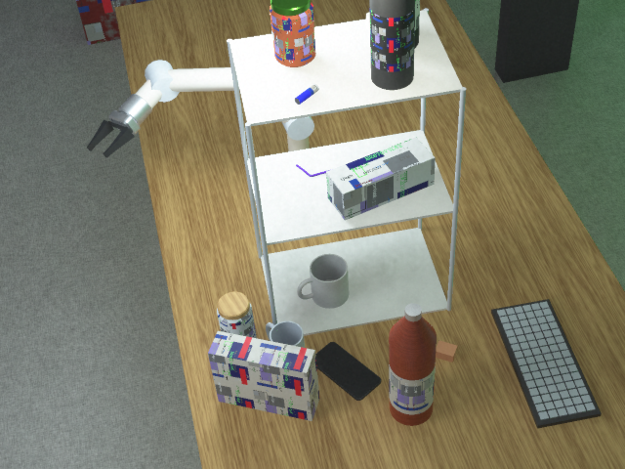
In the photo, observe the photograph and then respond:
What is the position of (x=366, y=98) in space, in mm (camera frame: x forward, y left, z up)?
(1735, -95, 238)

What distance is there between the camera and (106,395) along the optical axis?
2894 millimetres

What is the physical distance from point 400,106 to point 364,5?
0.494 m

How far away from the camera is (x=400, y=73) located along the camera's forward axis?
172.2 cm

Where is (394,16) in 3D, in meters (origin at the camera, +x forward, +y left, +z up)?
(1.635, -0.134, 0.359)

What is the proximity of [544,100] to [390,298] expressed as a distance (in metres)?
1.767

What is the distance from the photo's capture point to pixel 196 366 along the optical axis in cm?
210.9

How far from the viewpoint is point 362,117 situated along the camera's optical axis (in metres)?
2.640

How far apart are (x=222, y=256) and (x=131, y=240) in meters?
1.070

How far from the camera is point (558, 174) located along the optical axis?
11.214 feet

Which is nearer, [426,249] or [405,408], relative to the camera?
[405,408]

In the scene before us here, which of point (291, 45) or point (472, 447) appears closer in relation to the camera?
point (291, 45)

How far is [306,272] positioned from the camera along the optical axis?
226.8cm

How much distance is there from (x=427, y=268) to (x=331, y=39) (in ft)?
2.076

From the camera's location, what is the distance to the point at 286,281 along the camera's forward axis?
225.1cm

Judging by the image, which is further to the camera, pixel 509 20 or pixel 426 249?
pixel 509 20

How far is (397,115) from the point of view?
103.83 inches
